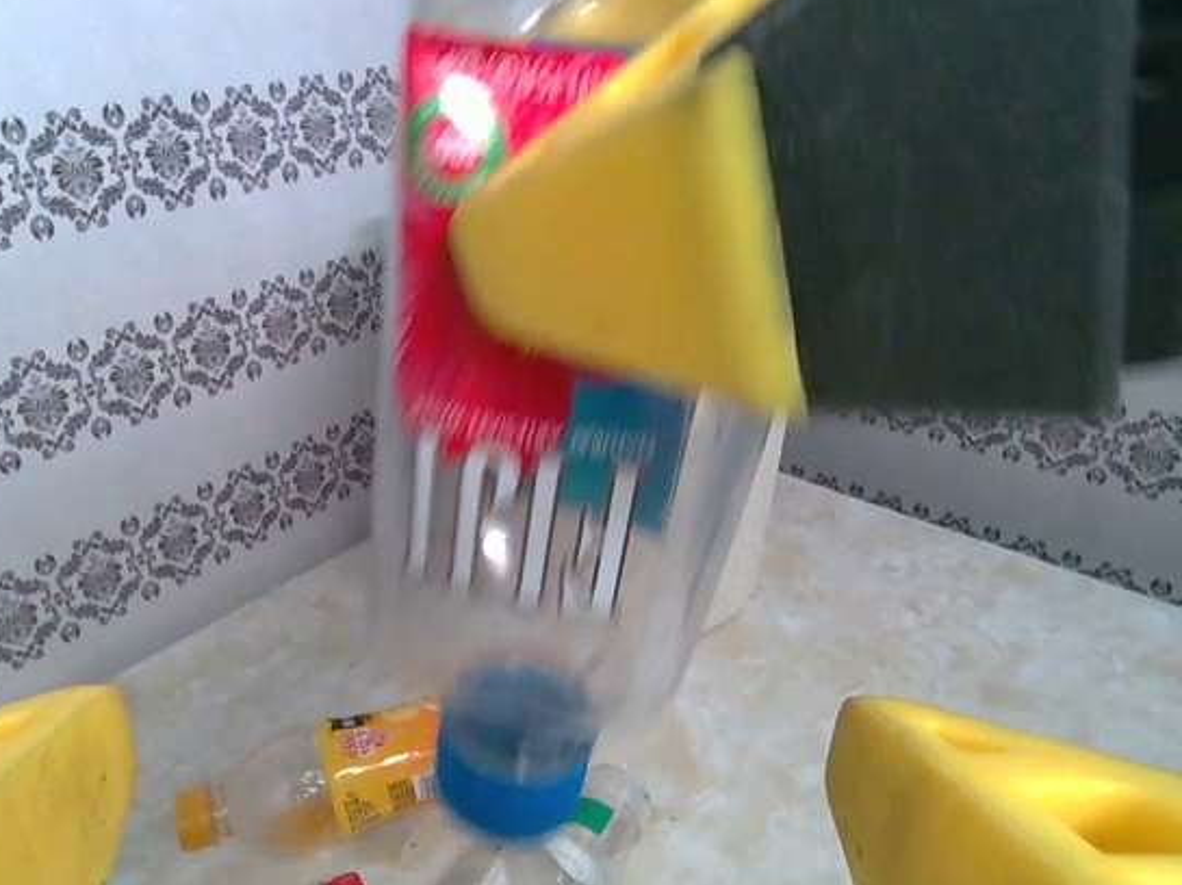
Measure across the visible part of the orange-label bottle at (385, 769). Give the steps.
Physical size ≈ 5.4 cm
Opposite edges: (374, 712), (394, 814)
Apparent size = sqrt((394 - 374)^2 + (814 - 712)^2) = 104 px
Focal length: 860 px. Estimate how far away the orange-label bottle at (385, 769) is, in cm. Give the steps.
Depth = focal length * physical size / apparent size = 860 * 5.4 / 104 = 44.7 cm
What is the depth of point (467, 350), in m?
0.107
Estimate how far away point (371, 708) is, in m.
0.559
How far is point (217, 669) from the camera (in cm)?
60.2
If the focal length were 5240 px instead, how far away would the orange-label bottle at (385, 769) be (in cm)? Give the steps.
Depth = focal length * physical size / apparent size = 5240 * 5.4 / 104 = 272.1 cm
